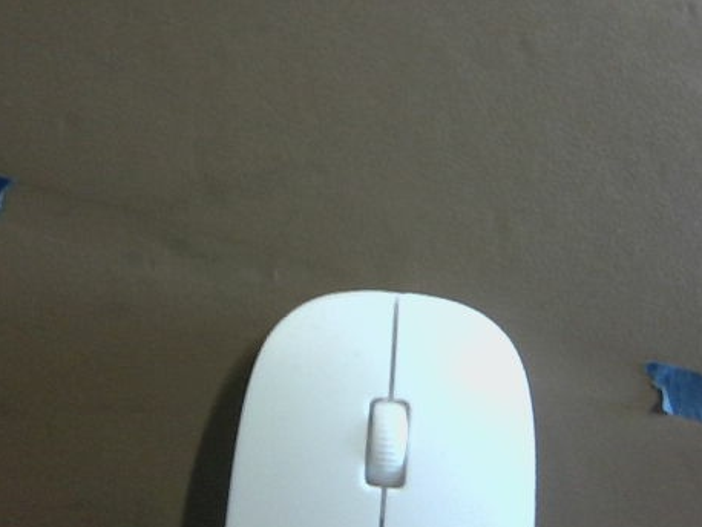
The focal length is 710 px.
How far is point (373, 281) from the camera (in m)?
0.153
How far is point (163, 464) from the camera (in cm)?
15.3
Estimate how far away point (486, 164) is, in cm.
15.3
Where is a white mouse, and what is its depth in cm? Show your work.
Location: (382, 472)
Endpoints: (238, 438), (534, 438)
Apparent span = 534 - 238 = 296 px
Real span ≈ 5.5 cm
Distance = focal length * real span / apparent span = 710 * 5.5 / 296 = 13.2 cm
